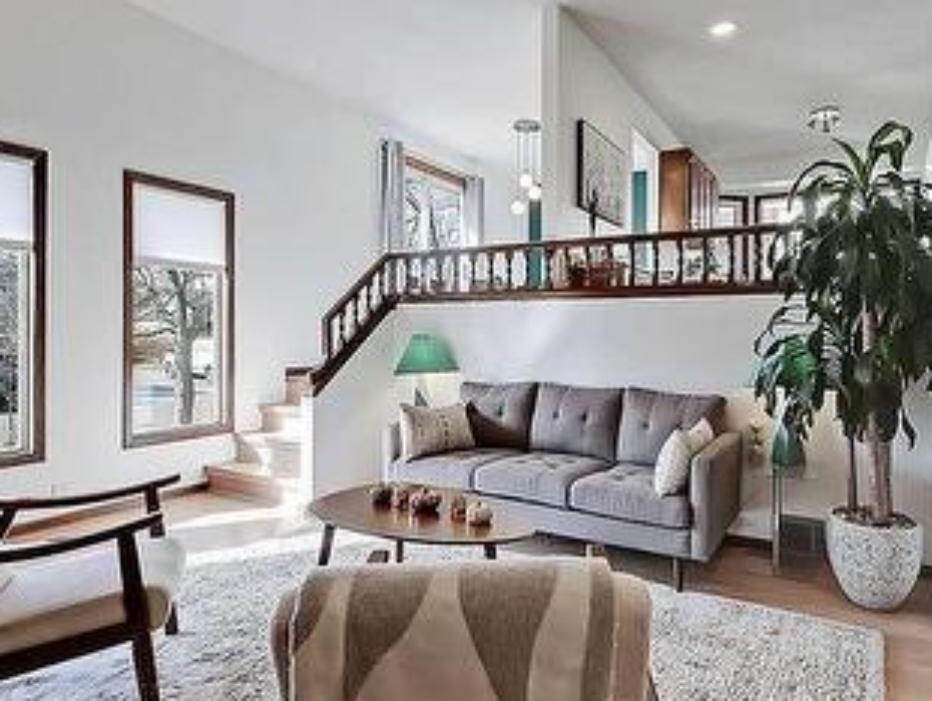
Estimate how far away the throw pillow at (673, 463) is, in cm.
336.5
